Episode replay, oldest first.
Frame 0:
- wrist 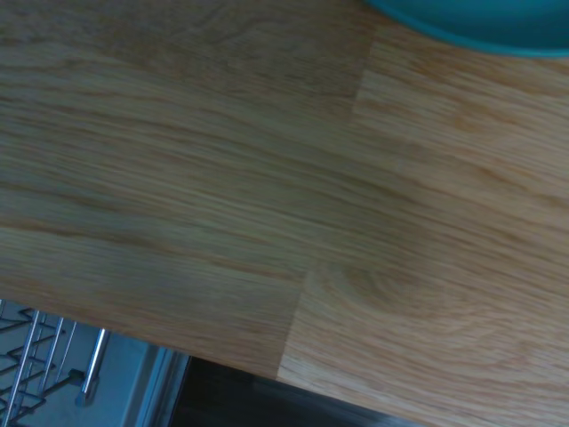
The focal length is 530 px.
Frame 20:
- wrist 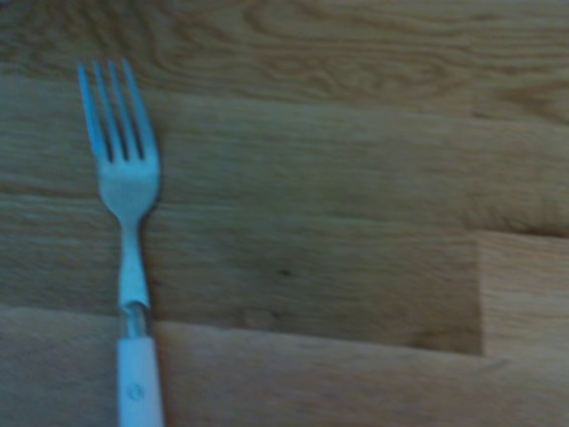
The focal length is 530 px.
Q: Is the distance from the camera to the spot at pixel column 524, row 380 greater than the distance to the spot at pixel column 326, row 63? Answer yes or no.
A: no
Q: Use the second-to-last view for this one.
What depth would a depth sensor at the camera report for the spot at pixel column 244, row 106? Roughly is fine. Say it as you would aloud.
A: twenty-three centimetres
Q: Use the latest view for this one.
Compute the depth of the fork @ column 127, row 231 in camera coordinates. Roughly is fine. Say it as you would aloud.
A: twenty-three centimetres
